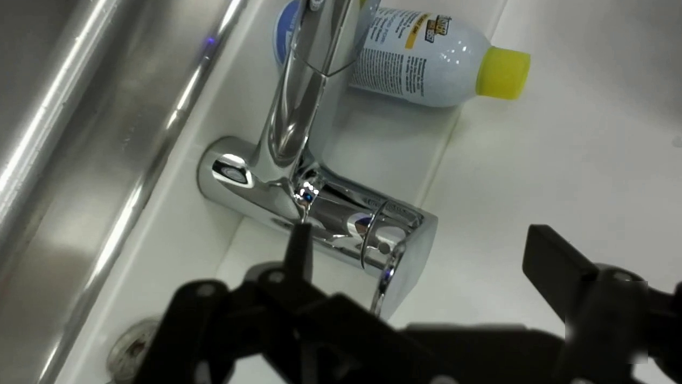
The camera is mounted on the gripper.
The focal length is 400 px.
The depth of the point at [648, 155] is 27.8 centimetres.
From the lens, the point at [582, 247] is about 28.0 centimetres away.
Of the point at [543, 172] and the lever handle seen at [411, 273], nearest the camera position is the lever handle seen at [411, 273].
Along the camera's viewing axis, the yellow-capped bottle seen at [421, 57] is 27.2 centimetres out.
